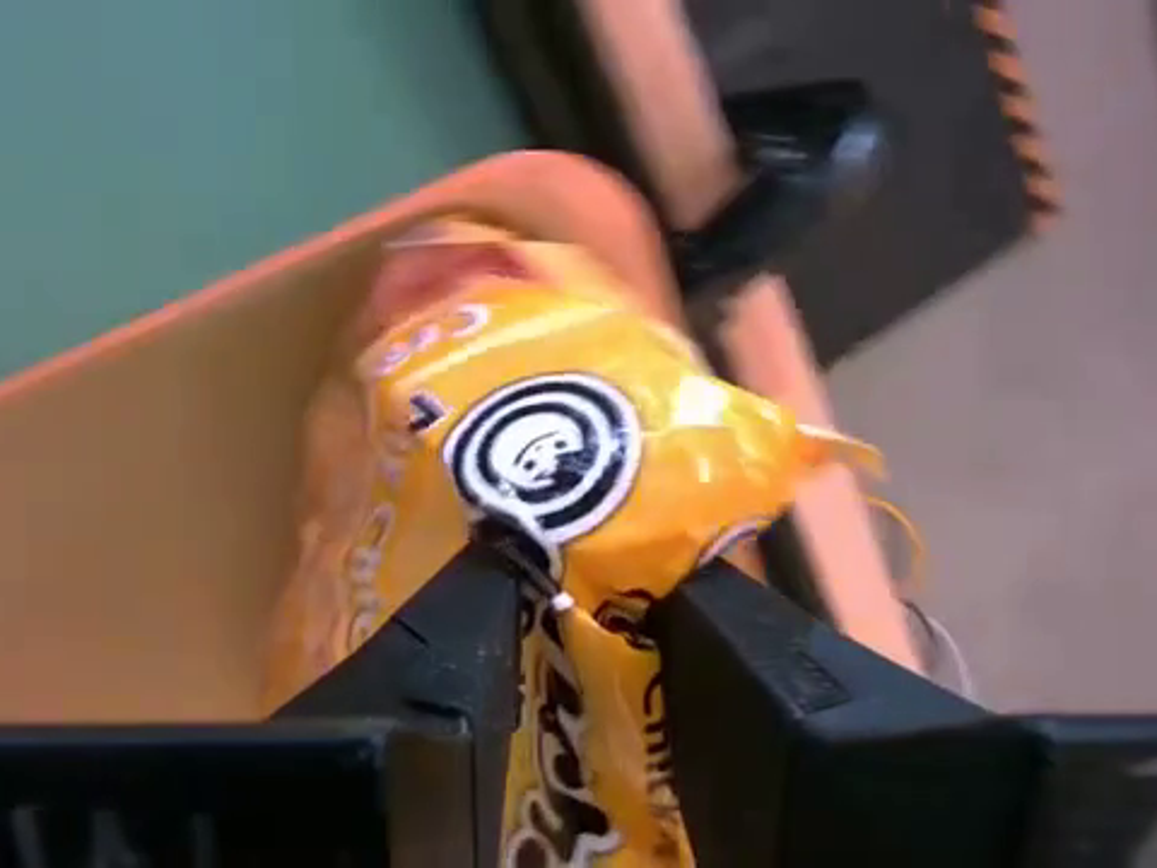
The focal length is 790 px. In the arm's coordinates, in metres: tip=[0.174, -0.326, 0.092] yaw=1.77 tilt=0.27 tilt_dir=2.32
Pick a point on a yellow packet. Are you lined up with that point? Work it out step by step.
Yellow packet: at (550, 522)
Going straight down, the gripper lands at: (477, 432)
Offset right in the image ≈ -0.011 m (measured in the arm's xy plane; from this camera angle, the point appears right of the landing spot)
Offset up in the image ≈ 0.012 m (measured in the arm's xy plane; from this camera angle, the point appears below the landing spot)
Image right, in the arm's axes = (cos(yaw), sin(yaw)) = (cos(1.77), sin(1.77)) = (-0.198, 0.980)
Image up, in the arm's axes = (-sin(yaw), cos(yaw)) = (-0.980, -0.198)
Move = offset right · image right + offset up · image up = -0.011 · (-0.198, 0.980) + 0.012 · (-0.980, -0.198) = (-0.010, -0.013) m
Goal = tip + move = (0.174, -0.326) + (-0.010, -0.013) = (0.164, -0.339) m
Distance to move = √((-0.010)² + (-0.013)²) = 0.016 m
Lined up (within 0.02 m)? 0.016 < 0.02, so yes
